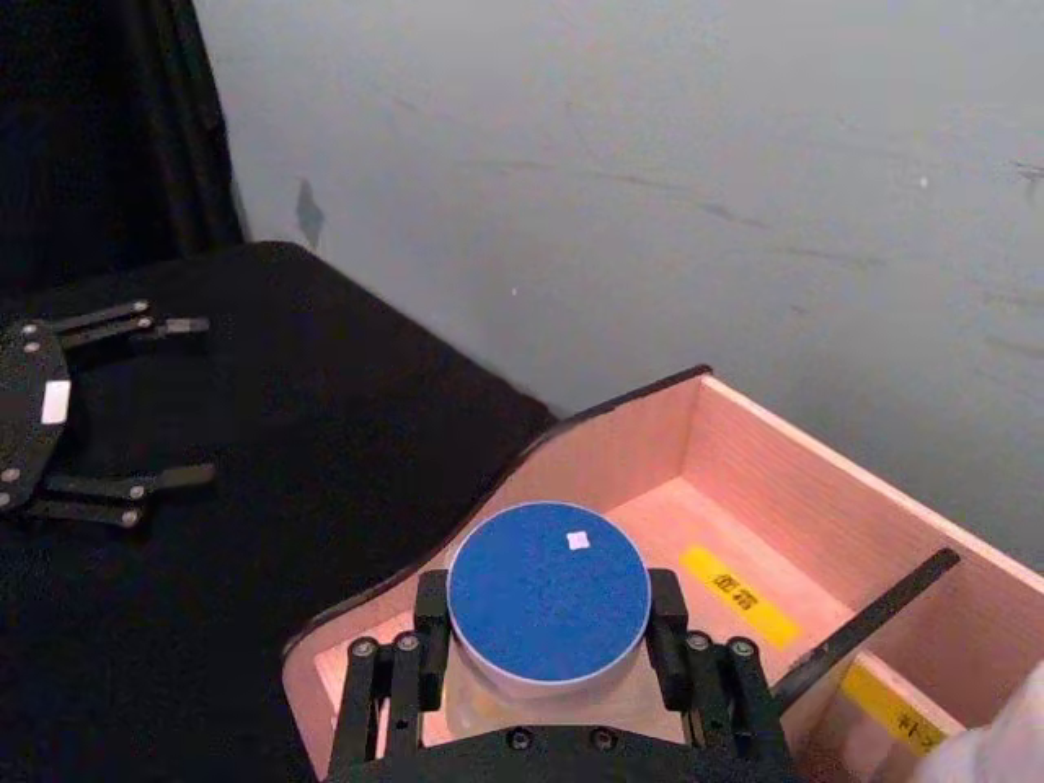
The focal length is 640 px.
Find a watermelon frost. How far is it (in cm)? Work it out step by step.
Pixel: (548, 589)
Opposite edges: (451, 615), (650, 608)
Size in pixels = √((650 - 451)² + (615 - 608)²) = 199 px
Real size ≈ 4.4 cm
Distance from the camera = focal length × real size / size in pixels = 640 × 4.4 / 199 = 14.2 cm
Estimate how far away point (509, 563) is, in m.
0.148
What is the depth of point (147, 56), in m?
0.722
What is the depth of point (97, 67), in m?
0.722
